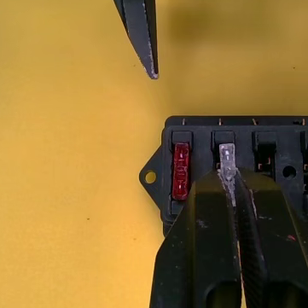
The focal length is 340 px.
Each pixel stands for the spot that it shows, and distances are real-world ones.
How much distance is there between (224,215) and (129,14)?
8.9cm

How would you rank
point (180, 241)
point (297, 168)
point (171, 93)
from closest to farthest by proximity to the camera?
point (180, 241)
point (297, 168)
point (171, 93)

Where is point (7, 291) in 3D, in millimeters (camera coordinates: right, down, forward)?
(-63, 60, 154)

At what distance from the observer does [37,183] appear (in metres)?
0.16

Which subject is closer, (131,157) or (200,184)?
(200,184)

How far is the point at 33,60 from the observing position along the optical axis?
169 millimetres

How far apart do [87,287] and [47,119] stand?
3.07 inches

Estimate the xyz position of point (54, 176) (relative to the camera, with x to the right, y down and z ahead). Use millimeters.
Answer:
(-45, 11, 159)

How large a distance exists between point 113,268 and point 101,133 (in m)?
0.06

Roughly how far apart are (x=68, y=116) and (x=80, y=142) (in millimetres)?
14

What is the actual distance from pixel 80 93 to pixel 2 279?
0.292 feet

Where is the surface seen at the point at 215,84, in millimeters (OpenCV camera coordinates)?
(29, -33, 156)

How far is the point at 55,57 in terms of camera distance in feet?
0.55

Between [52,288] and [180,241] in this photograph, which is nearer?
[180,241]

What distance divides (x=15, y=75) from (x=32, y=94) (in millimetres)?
13

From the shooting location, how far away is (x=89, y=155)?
0.16m

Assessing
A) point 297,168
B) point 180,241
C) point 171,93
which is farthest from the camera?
point 171,93

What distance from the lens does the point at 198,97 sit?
0.16 m

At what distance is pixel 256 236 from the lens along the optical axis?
0.06 meters

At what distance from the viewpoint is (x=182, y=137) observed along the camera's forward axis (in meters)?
0.13

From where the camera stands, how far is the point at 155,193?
0.14m

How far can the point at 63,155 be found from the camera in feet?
0.52
